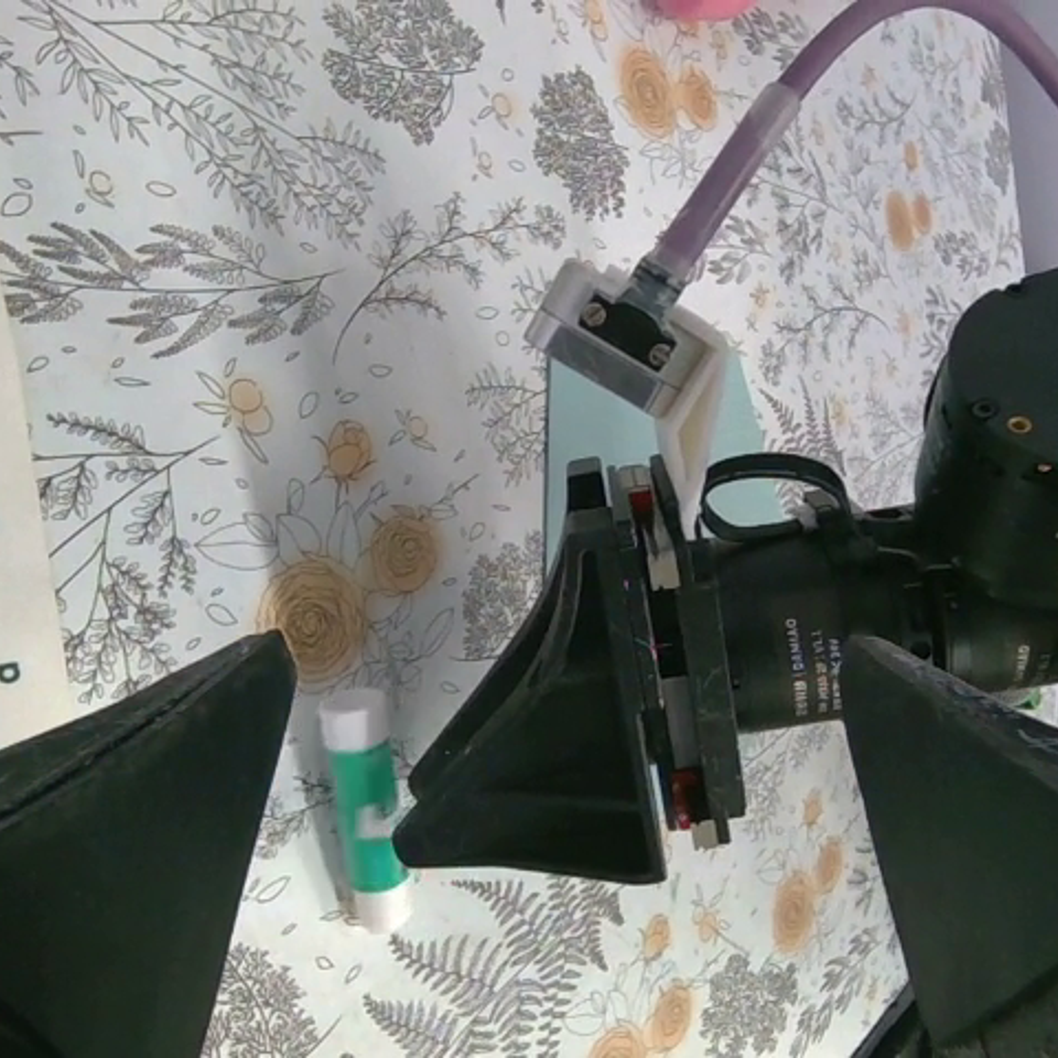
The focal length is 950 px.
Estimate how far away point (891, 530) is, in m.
0.251
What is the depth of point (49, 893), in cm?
8.2
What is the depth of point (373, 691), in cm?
31.2
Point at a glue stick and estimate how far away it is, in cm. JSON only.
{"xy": [355, 715], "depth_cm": 30.1}
